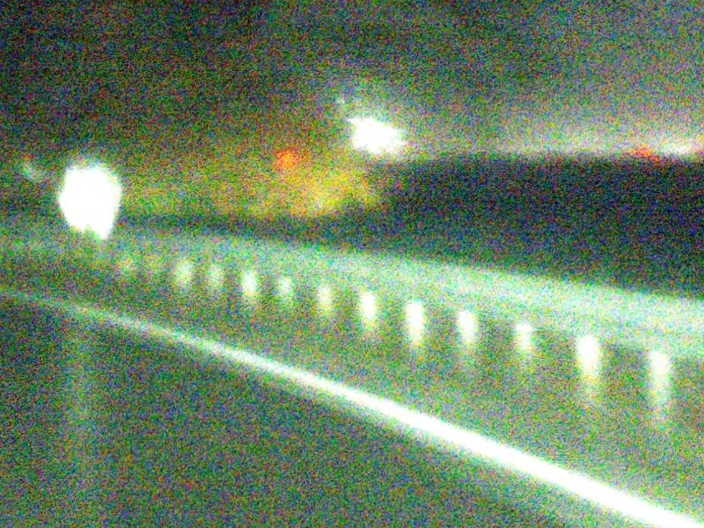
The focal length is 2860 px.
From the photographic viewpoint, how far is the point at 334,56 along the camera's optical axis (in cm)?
3562

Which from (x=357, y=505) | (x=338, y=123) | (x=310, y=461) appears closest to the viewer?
(x=357, y=505)

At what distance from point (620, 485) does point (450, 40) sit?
2228 centimetres

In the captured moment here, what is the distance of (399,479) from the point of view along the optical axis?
43.0ft

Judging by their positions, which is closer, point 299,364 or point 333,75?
point 299,364

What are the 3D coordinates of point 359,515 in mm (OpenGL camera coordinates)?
(32, -1038, -11946)

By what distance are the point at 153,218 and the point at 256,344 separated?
14.9 m

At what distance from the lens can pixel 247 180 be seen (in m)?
34.0

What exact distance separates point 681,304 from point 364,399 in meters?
3.00

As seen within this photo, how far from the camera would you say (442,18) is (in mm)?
33893

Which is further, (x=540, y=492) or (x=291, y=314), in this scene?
(x=291, y=314)

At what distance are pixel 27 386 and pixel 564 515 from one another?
24.1ft

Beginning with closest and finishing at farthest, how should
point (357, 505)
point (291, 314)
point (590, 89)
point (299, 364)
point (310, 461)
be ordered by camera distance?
point (357, 505), point (310, 461), point (299, 364), point (291, 314), point (590, 89)

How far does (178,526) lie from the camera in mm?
11328

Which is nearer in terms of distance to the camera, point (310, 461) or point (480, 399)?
point (310, 461)

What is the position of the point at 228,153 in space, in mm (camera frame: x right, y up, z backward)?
(-1447, 1296, -33539)

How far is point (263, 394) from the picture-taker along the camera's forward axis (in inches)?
697

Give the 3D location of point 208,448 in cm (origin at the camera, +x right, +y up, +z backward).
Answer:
(-72, -92, -1437)

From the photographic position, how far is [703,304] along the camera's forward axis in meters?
14.9

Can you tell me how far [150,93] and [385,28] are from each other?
3.24 metres

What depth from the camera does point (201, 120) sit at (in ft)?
114

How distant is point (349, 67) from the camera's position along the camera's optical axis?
3739cm

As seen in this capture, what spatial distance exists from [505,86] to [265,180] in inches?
130
